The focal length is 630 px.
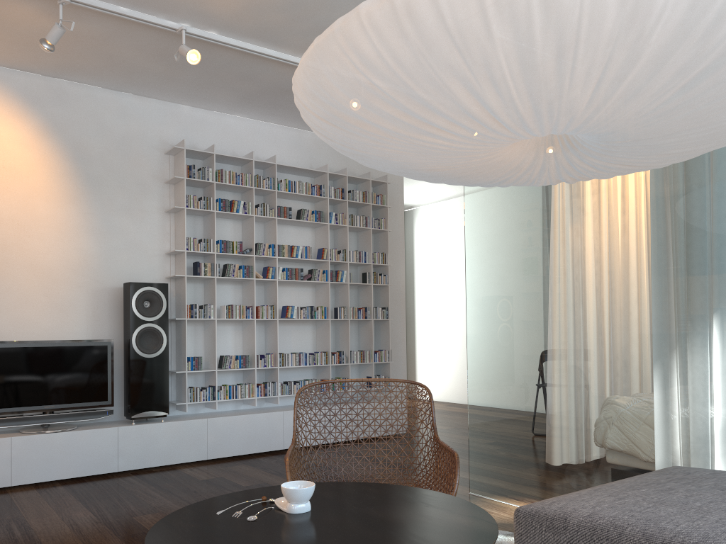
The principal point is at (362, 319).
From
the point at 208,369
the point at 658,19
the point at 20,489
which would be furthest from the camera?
the point at 208,369

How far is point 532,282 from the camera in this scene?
3.29 metres

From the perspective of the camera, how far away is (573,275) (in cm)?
309

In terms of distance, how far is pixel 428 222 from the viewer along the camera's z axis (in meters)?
8.84

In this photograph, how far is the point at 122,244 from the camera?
4687 millimetres

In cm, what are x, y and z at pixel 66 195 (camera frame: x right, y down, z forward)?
(-211, -88, 447)

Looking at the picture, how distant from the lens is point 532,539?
1.86 m

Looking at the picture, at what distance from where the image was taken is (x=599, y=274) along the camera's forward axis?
9.76 ft

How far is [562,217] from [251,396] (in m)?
2.91

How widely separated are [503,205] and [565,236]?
1.51 ft

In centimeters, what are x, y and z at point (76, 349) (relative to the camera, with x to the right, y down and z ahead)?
(-196, 21, 430)

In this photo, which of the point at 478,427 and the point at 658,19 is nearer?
the point at 658,19

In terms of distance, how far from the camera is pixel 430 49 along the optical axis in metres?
1.31

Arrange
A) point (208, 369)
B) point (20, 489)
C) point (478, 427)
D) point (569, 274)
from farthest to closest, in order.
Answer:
point (208, 369) → point (20, 489) → point (478, 427) → point (569, 274)

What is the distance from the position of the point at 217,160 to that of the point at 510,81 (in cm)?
410

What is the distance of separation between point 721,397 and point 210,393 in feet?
11.5

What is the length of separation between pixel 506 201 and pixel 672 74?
212 centimetres

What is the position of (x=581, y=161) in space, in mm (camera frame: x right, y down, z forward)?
(670, -484, 1920)

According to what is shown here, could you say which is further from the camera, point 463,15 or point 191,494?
point 191,494

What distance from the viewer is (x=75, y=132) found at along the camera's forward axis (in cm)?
452

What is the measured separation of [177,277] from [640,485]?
3.70 meters

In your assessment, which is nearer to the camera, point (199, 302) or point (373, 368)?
point (199, 302)

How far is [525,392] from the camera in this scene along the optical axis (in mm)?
3332
